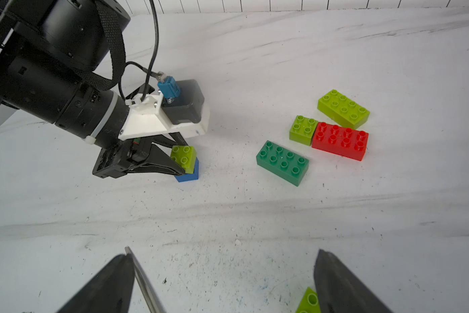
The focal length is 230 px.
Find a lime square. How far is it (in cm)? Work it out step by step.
Location: (302, 129)
Opposite edges: (298, 142), (307, 117)
Span in pixels = sqrt((307 - 298)^2 + (142 - 117)^2) = 27 px
True span: about 3.7 cm
Depth = focal length * true span / span in pixels = 230 * 3.7 / 27 = 31.5 cm
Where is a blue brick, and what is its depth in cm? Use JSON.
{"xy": [188, 176], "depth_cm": 33.2}
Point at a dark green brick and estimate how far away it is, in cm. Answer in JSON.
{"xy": [283, 162], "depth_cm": 30.2}
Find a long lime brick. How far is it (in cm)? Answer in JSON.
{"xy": [343, 109], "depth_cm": 33.0}
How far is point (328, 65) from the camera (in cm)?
41.9
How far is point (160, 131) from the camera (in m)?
0.223
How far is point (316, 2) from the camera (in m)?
0.519
